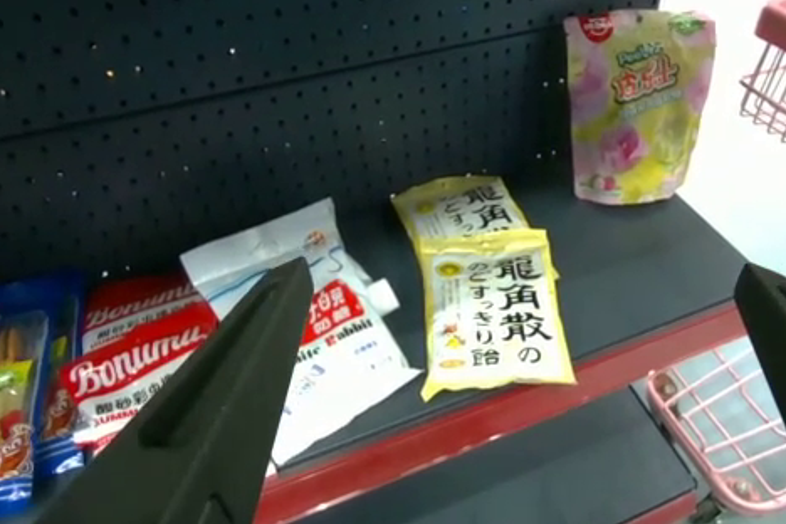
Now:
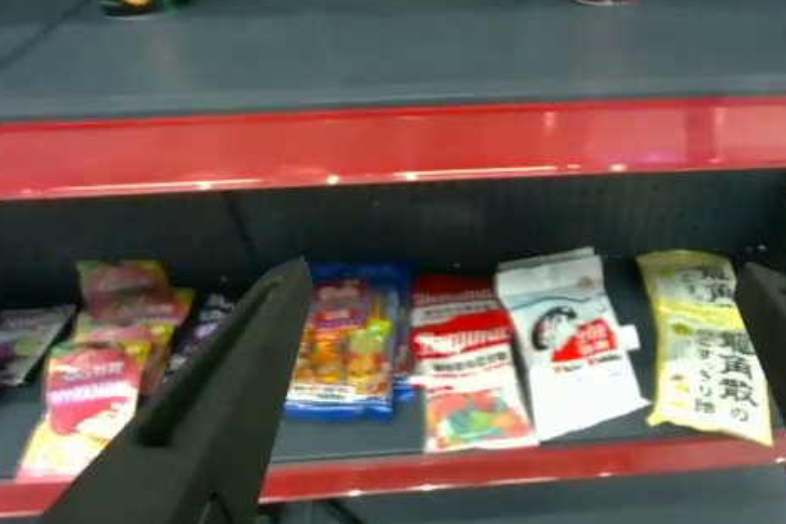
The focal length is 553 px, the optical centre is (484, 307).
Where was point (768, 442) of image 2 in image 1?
[571, 380]
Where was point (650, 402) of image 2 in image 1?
[422, 370]
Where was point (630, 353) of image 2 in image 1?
[386, 316]
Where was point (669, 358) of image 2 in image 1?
[437, 309]
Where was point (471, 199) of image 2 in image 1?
[121, 162]
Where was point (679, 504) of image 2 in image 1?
[532, 470]
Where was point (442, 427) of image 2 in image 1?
hidden
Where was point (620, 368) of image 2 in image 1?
[371, 338]
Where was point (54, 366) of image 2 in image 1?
out of view
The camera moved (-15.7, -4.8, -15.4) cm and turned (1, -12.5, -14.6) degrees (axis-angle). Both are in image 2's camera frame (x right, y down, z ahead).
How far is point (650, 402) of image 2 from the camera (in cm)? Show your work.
Match in image 1: (422, 370)
Lens distortion: small
With the camera's turn undone = (422, 370) rotated by (-1, 12.5, 14.6) degrees = (527, 377)
Shift in x = 527 − 650 = -123 px
Pixels from centre = 527 − 484 = 43 px
Depth = (focal length × move right − pixels from centre × move ahead) / shift = (553 × (-15.7) − 43 × (-15.4)) / (-123) = (-8682.1 − (-662.2)) / (-123) = -8019.9 / (-123) = 65.2 cm
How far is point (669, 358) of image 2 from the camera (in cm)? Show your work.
Match in image 1: (437, 309)
Lens distortion: small
With the camera's turn undone = (437, 309) rotated by (-1, 12.5, 14.6) degrees = (557, 322)
Shift in x = 557 − 669 = -112 px
Pixels from centre = 557 − 484 = 73 px
Depth = (focal length × move right − pixels from centre × move ahead) / shift = (553 × (-15.7) − 73 × (-15.4)) / (-112) = (-8682.1 − (-1124.2)) / (-112) = -7557.9 / (-112) = 67.5 cm
